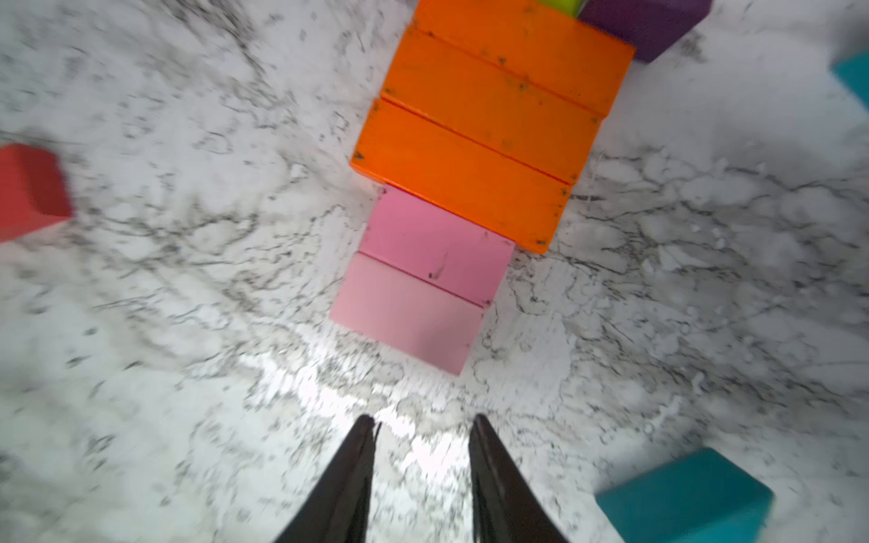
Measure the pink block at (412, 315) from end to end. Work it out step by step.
True span ≈ 5.9 cm
Edge pixels: (342, 285), (473, 342)
Apparent span = sqrt((473 - 342)^2 + (342 - 285)^2) = 143 px
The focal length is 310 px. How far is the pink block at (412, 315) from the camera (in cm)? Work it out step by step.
Depth = focal length * true span / apparent span = 310 * 5.9 / 143 = 12.8 cm
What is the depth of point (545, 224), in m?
0.127
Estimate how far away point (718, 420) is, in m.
0.143
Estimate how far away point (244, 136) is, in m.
0.140
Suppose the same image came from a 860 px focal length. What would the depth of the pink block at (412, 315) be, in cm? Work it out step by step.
Depth = focal length * true span / apparent span = 860 * 5.9 / 143 = 35.5 cm
